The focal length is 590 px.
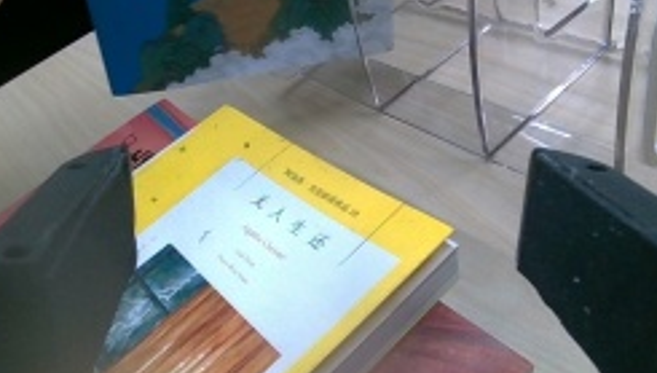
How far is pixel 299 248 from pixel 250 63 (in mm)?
170

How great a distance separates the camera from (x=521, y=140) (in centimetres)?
32.4

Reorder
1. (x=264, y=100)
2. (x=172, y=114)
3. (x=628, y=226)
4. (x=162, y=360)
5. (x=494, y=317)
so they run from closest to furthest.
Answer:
(x=628, y=226) < (x=162, y=360) < (x=494, y=317) < (x=172, y=114) < (x=264, y=100)

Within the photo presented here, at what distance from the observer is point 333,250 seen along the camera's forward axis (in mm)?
200

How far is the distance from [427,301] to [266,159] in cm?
9.2

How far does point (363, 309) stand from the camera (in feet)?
0.587

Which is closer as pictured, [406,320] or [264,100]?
[406,320]

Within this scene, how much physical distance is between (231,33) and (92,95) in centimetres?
21.3

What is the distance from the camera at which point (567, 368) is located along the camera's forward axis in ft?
0.775

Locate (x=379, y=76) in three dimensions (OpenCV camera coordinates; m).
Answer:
(0.034, -0.075, 0.398)

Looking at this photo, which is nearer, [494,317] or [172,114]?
[494,317]

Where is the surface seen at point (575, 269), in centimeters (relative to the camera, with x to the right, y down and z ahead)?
(3.7, 1.2, 9.2)

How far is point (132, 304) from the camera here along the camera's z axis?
212 mm

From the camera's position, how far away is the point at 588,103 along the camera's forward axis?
0.333 metres

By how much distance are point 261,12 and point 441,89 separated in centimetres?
12.4

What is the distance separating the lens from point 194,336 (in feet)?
0.631

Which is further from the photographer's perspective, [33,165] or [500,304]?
[33,165]

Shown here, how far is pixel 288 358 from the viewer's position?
6.91 inches

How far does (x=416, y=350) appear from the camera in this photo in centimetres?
19.1

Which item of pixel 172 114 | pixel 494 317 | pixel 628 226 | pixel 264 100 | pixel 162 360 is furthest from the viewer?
pixel 264 100

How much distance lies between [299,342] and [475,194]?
0.520 ft

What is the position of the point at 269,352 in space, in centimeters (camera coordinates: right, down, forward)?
(-1.8, 5.0, 17.9)

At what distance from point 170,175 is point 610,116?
0.232m
